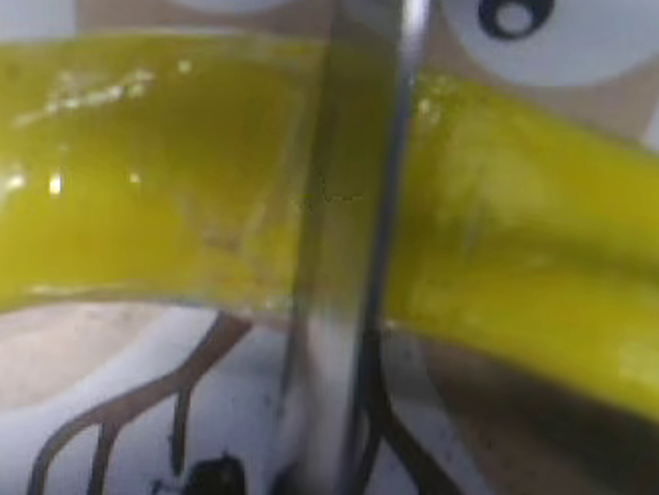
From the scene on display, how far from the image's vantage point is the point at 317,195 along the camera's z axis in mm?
112

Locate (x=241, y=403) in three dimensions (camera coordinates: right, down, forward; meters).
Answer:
(-0.013, 0.023, 0.142)

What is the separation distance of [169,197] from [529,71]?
0.062m

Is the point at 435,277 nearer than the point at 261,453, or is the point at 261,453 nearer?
the point at 435,277

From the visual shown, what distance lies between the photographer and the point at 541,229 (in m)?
0.115

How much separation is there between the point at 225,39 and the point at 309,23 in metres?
0.031

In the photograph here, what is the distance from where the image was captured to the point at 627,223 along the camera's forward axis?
0.381 feet

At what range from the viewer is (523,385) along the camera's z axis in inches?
5.75

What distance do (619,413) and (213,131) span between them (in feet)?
0.253

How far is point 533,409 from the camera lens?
0.147m

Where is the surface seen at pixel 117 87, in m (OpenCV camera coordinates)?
(-0.023, -0.018, 0.107)

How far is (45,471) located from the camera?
0.140 m

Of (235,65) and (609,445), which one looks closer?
(235,65)

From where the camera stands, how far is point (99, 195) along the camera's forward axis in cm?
10.7

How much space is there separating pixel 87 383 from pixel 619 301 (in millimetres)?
73

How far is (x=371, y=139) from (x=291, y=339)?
37 mm

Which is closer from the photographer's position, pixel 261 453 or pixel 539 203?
pixel 539 203

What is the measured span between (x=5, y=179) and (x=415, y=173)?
0.151 feet

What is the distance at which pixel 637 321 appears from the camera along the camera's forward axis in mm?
118

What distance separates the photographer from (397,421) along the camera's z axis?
14.4 cm

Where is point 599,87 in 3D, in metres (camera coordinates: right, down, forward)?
(0.038, -0.023, 0.146)
